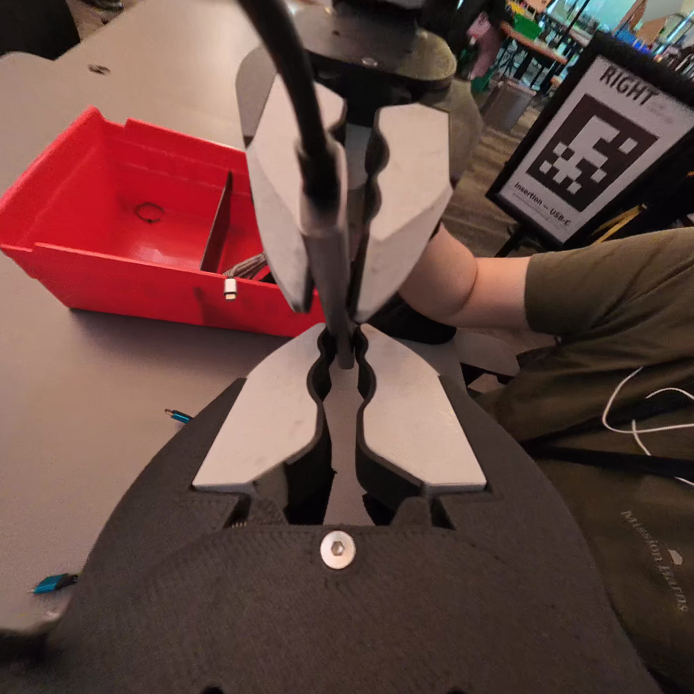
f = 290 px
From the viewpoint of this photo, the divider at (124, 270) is 9.8 in away.
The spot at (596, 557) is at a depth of 11.1 in.
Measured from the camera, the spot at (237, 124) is 23.0 in away.
